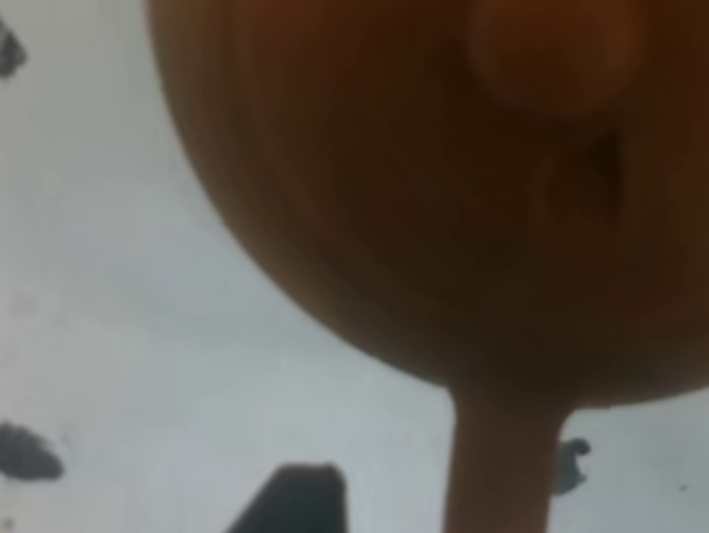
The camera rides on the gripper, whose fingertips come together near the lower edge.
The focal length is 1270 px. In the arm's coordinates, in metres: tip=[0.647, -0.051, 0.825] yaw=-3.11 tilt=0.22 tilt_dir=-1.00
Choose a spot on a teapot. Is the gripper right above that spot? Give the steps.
Teapot: at (571, 43)
Where the gripper would land: (512, 474)
Error right in the image ≈ 0.005 m
Error up in the image ≈ 0.045 m
Image right, in the arm's axes = (cos(yaw), sin(yaw)) = (cos(-3.11), sin(-3.11)) = (-1.000, -0.032)
Image up, in the arm's axes = (-sin(yaw), cos(yaw)) = (0.032, -1.000)
Move = error right * image right + error up * image up = 0.005 * (-1.000, -0.032) + 0.045 * (0.032, -1.000) = (-0.004, -0.045) m
New position = tip + move = (0.647, -0.051) + (-0.004, -0.045) = (0.643, -0.096) m
Length of the move = sqrt((-0.004)^2 + (-0.045)^2) = 0.045 m
Lined up (within 0.02 m)? 0.045 >= 0.02, so no
